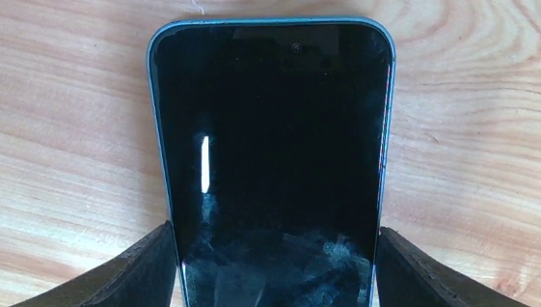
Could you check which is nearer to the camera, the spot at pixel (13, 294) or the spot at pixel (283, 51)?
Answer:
The spot at pixel (283, 51)
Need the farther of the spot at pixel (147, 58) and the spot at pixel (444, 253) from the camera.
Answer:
The spot at pixel (444, 253)
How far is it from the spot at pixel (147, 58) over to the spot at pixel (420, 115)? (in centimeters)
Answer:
9.0 cm
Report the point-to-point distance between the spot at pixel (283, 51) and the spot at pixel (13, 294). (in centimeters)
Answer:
13.8 cm
